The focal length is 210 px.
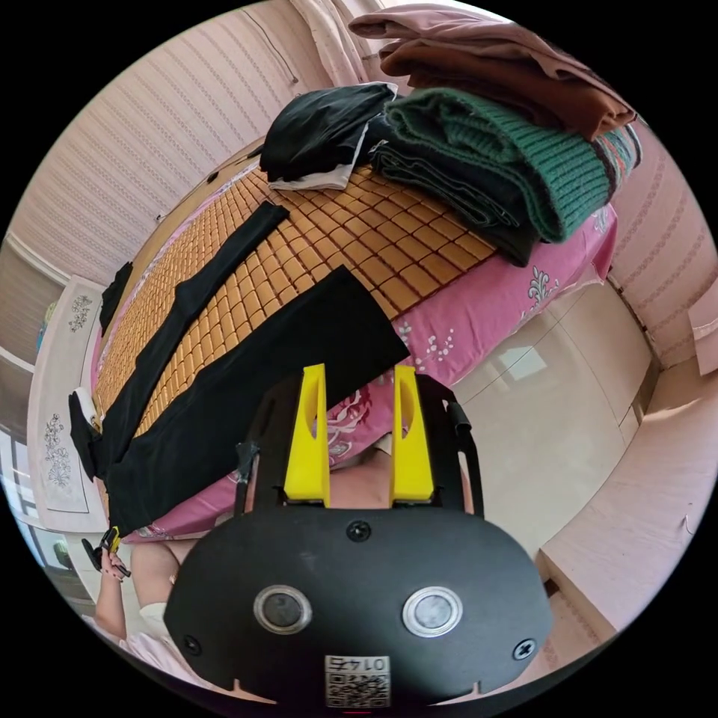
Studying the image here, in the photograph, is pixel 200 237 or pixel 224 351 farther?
pixel 200 237

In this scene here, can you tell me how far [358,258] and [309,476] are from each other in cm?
23.8

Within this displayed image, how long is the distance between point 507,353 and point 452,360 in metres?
0.646

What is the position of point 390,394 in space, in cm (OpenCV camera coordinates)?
(3.0, 2.8, 21.3)

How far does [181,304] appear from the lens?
1.057 feet

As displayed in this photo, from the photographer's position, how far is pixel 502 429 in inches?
23.91

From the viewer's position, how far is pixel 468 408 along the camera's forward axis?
66.6 cm

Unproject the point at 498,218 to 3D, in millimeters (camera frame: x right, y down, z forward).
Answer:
(144, -156, 158)

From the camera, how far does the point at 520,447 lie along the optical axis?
571 millimetres

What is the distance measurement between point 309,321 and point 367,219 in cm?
16.9

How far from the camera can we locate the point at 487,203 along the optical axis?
0.153 metres

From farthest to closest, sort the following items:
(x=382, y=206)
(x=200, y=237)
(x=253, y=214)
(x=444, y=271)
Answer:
(x=200, y=237) > (x=253, y=214) > (x=382, y=206) > (x=444, y=271)

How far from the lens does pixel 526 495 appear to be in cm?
51.7

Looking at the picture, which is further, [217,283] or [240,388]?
[217,283]

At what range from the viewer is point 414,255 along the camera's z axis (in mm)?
211

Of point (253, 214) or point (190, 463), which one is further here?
point (253, 214)

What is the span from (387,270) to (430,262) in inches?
1.88

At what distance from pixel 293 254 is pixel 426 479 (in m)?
0.310

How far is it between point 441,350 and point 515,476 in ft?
2.270

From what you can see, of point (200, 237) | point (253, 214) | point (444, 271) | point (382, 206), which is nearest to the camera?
point (444, 271)

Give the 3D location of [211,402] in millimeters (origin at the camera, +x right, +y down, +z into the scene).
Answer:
(-196, 46, 232)

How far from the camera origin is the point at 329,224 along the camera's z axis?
0.267 m

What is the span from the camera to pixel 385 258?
221 millimetres
